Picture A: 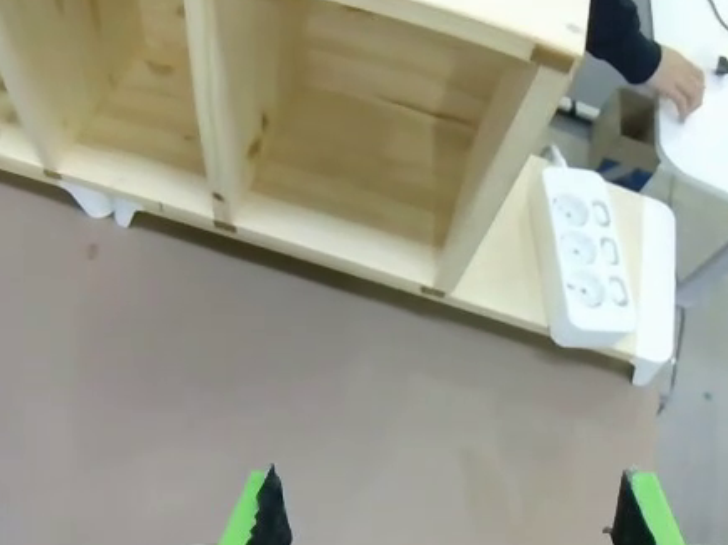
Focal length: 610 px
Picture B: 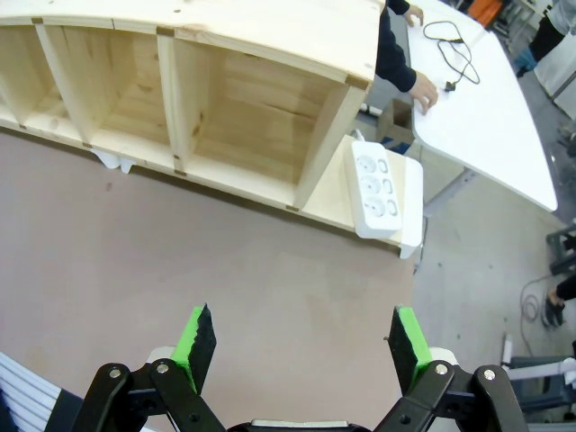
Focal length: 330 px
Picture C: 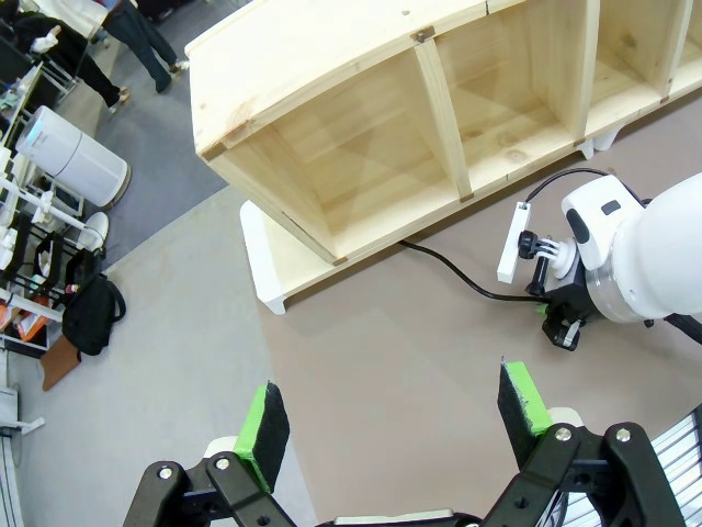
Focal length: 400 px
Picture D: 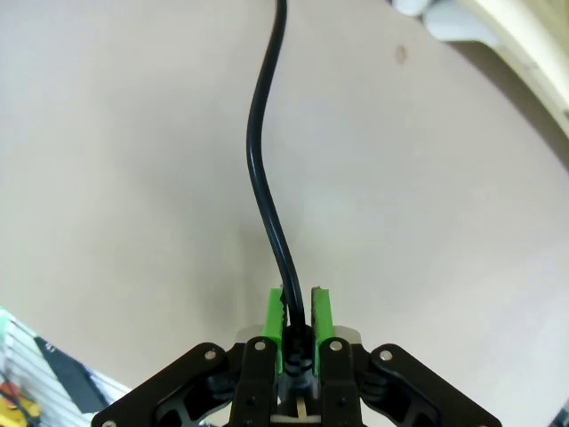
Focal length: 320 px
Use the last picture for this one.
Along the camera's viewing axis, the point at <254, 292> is 0.235 metres out.
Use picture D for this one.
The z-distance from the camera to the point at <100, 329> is 0.228 metres.
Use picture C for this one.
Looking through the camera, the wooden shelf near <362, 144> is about 0.580 metres away.
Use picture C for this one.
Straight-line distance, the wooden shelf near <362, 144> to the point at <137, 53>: 2.739 metres.
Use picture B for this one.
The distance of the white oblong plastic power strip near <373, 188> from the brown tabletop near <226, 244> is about 0.265 metres.
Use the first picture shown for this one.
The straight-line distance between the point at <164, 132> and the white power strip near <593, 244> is 0.419 metres.
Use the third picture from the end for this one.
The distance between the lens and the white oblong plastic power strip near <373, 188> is 0.536 metres.
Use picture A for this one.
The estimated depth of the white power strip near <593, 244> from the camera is 0.529 metres.
